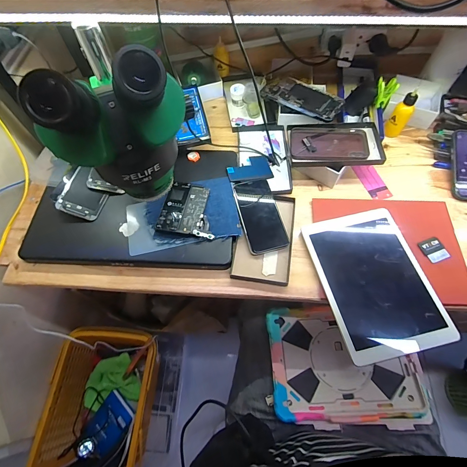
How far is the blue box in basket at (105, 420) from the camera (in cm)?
79.4
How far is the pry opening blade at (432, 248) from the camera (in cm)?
49.0
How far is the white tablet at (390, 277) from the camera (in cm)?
47.0
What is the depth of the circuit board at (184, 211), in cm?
52.1
